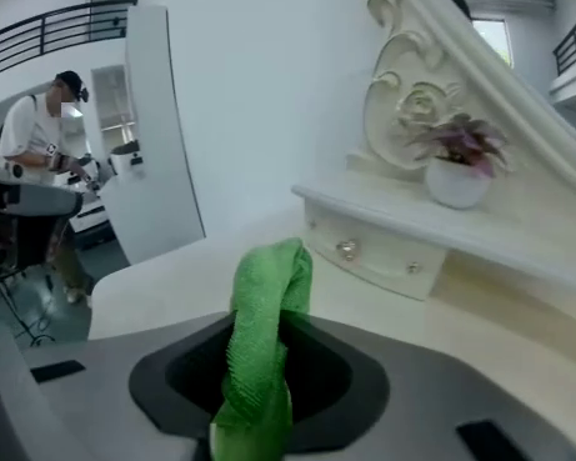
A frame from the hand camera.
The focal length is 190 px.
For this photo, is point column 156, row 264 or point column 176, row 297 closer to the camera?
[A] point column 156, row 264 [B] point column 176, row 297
[B]
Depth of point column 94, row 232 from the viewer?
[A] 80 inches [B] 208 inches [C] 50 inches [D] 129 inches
[C]
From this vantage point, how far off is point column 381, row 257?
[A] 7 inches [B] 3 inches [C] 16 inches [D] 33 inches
[A]
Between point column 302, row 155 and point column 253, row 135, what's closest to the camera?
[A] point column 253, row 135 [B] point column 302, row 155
[B]
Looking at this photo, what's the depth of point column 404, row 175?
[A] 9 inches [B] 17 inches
[A]
